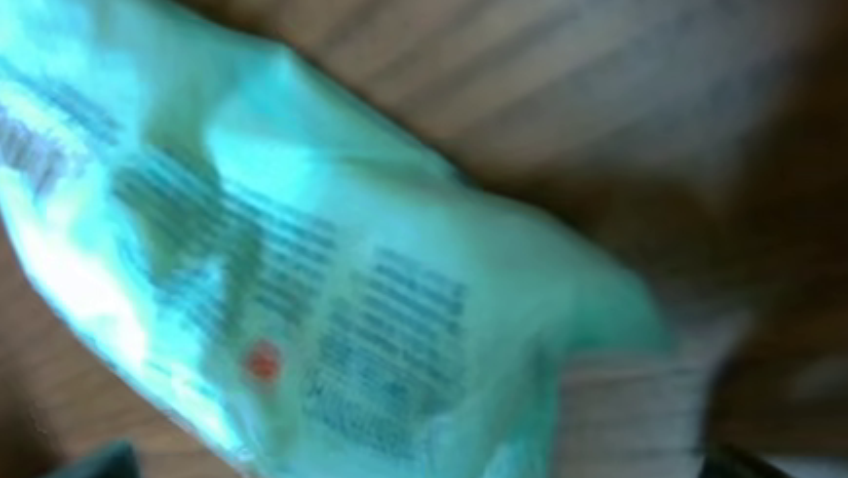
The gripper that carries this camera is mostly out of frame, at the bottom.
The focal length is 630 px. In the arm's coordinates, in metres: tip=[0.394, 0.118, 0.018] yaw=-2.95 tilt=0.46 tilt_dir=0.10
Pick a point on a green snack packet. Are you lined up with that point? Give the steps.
Green snack packet: at (346, 307)
Spot straight below the gripper: (414, 475)
Gap right in the picture ≈ -0.014 m
Gap up in the picture ≈ 0.023 m
Picture right, in the arm's axes = (cos(yaw), sin(yaw)) = (cos(-2.95), sin(-2.95)) = (-0.982, -0.190)
Picture up, in the arm's axes = (-sin(yaw), cos(yaw)) = (0.190, -0.982)
Move = gap right × picture right + gap up × picture up = -0.014 × (-0.982, -0.190) + 0.023 × (0.190, -0.982) = (0.018, -0.020) m
New position = tip + move = (0.394, 0.118) + (0.018, -0.020) = (0.412, 0.098) m
Length of the move = √(0.018² + (-0.020)²) = 0.027 m
Lined up (within 0.02 m)? 0.027 ≥ 0.02, so no
